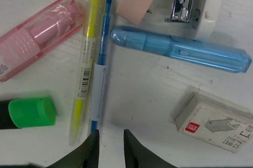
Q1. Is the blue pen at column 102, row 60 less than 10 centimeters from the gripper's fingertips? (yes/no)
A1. yes

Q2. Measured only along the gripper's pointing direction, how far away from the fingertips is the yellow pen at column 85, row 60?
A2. 3.2 centimeters

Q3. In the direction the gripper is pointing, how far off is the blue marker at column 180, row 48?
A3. 1.6 centimeters

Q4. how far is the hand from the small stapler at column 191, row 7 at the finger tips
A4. 9.6 centimeters

